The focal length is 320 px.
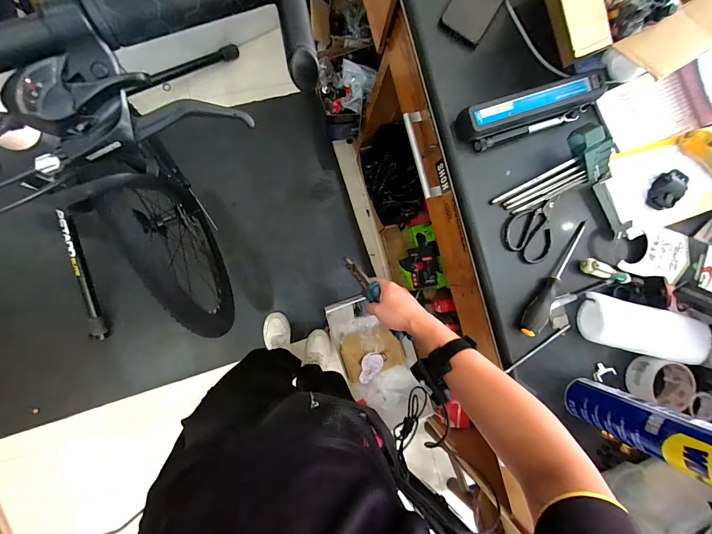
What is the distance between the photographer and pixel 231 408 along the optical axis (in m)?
0.574

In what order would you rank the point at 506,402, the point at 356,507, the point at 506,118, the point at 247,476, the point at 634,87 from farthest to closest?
the point at 634,87 > the point at 506,118 > the point at 506,402 > the point at 247,476 > the point at 356,507

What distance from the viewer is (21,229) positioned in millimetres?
1203

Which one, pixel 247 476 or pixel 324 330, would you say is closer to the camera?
pixel 247 476

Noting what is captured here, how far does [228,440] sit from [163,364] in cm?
98.3

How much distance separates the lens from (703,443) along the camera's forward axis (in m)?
0.349

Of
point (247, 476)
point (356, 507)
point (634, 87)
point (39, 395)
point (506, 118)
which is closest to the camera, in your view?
point (356, 507)

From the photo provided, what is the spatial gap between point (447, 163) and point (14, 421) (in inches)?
69.48

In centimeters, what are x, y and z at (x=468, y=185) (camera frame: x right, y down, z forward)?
(19.0, -13.9, 54.1)

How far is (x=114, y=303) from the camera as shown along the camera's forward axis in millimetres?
1236

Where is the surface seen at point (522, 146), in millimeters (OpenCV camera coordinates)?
(289, -209, 554)

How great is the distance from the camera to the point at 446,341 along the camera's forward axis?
1.447 ft

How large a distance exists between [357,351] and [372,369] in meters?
0.095

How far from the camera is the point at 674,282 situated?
1.840ft

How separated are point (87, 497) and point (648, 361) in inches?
71.78

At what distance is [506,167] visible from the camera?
0.543m

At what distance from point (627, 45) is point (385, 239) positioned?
0.873m

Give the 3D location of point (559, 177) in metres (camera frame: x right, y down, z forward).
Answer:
(0.338, -0.149, 0.530)

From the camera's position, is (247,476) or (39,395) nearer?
(247,476)

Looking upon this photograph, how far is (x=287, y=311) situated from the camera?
4.331ft

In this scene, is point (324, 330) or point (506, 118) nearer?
point (506, 118)

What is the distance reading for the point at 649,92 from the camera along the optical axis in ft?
1.946

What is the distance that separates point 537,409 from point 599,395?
21.0 centimetres
